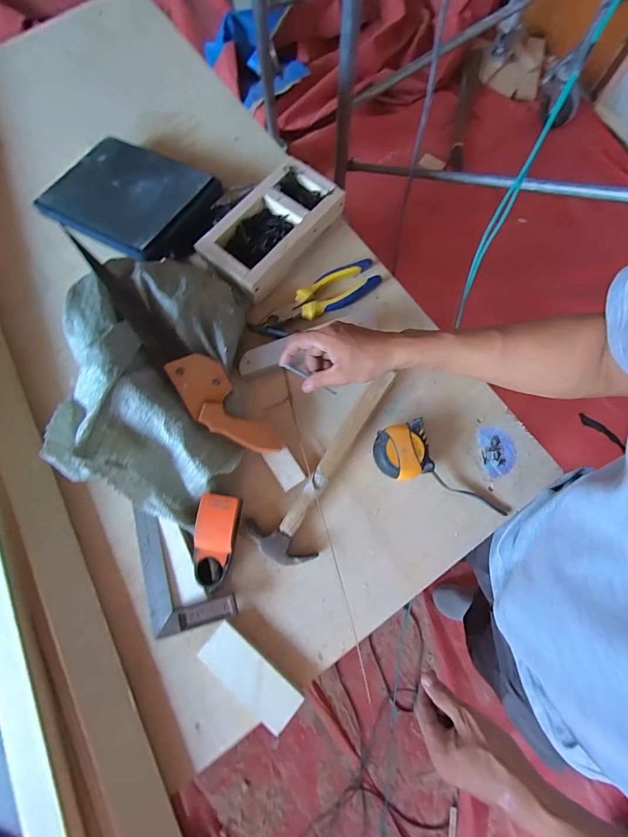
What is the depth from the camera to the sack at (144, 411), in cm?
46.0
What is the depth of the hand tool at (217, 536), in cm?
45.7
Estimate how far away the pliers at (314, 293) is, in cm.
54.6
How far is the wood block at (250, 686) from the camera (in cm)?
43.7
